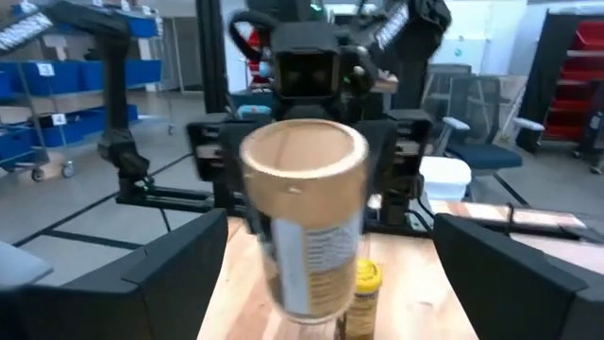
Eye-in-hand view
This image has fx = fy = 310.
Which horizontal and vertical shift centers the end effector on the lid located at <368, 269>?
6.3 cm to the right, 16.8 cm down
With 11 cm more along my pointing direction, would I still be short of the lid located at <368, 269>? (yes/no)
yes
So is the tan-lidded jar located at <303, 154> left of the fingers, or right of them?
left
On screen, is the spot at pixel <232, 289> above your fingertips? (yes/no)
no
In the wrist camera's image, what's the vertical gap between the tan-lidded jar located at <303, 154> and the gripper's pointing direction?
0.9 cm up
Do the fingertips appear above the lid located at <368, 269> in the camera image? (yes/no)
yes
